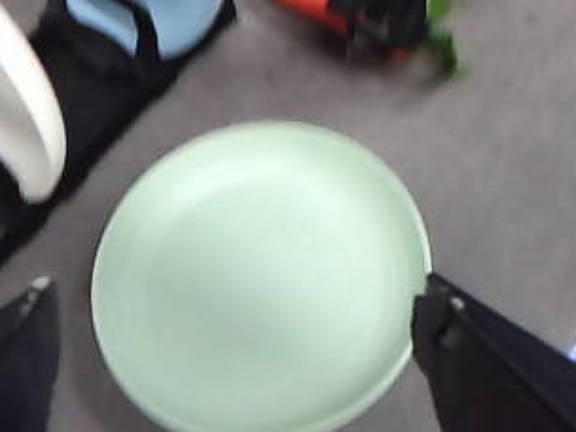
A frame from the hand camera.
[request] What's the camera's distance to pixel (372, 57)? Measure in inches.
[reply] The camera is separated from pixel (372, 57) by 23.3 inches.
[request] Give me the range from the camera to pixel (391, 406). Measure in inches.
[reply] The distance from the camera to pixel (391, 406) is 19.2 inches.
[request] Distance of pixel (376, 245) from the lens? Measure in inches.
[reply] In camera coordinates, pixel (376, 245) has a depth of 20.4 inches.
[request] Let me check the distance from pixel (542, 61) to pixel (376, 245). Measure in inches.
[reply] The real-world distance between pixel (542, 61) and pixel (376, 245) is approximately 6.8 inches.
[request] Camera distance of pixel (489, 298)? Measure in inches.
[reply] The camera sees pixel (489, 298) at a depth of 19.9 inches.
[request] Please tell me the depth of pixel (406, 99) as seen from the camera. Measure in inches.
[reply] The camera is separated from pixel (406, 99) by 22.5 inches.
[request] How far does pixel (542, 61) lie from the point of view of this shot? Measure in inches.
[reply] The distance between the lens and pixel (542, 61) is 22.5 inches.
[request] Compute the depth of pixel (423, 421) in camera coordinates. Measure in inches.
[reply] The estimated depth of pixel (423, 421) from the camera is 19.0 inches.
